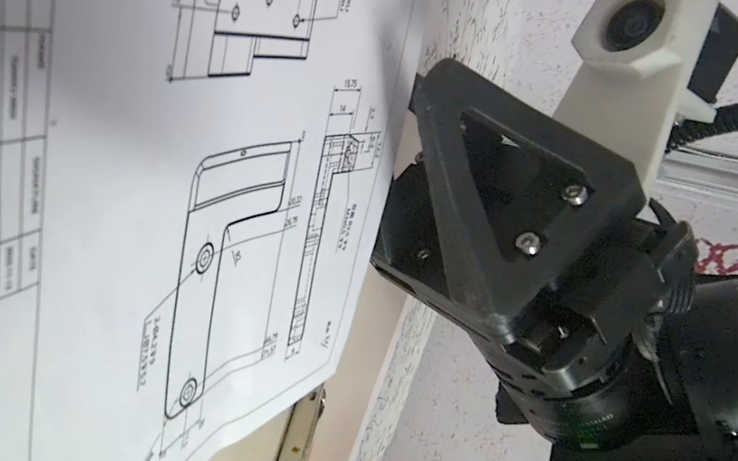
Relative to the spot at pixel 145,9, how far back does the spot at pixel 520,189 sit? Around 0.118 metres.
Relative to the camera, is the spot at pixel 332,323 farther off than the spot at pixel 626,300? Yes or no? Yes.
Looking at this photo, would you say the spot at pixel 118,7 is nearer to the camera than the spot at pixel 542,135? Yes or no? Yes.
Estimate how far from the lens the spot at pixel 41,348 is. Around 0.091 metres.
